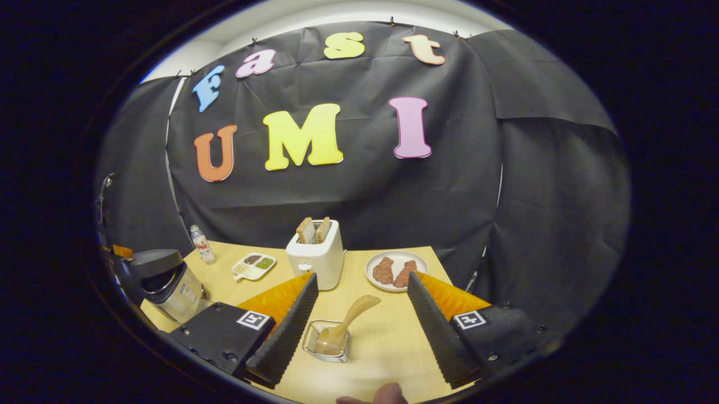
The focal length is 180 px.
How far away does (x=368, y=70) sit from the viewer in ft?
2.023

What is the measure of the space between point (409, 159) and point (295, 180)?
498 millimetres

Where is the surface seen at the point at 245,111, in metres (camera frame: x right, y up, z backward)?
(-0.552, 0.508, -0.623)

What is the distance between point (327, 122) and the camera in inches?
27.33

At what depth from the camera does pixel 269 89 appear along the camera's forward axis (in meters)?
0.612

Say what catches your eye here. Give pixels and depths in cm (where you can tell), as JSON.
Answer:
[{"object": "rice cooker", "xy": [169, 283]}, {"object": "white toaster", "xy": [316, 253], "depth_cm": 43.0}, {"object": "small bottle", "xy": [201, 244]}, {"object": "wire chopstick holder", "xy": [328, 342]}, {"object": "wooden table", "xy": [382, 359]}, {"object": "wooden spoon", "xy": [362, 305], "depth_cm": 24.0}]

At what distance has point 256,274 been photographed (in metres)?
0.519

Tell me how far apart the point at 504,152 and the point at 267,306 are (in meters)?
0.971

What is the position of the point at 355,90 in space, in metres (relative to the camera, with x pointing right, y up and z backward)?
(-0.021, 0.581, -0.652)

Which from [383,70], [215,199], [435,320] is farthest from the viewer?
[215,199]

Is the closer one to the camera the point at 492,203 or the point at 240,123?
the point at 240,123

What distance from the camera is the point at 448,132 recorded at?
2.193ft

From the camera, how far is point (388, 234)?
809mm

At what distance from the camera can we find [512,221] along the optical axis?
1.962 feet

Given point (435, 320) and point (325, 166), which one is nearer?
point (435, 320)

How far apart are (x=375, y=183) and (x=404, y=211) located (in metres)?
0.188

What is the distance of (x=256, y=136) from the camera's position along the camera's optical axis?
68.0 cm

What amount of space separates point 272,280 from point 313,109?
0.788 meters
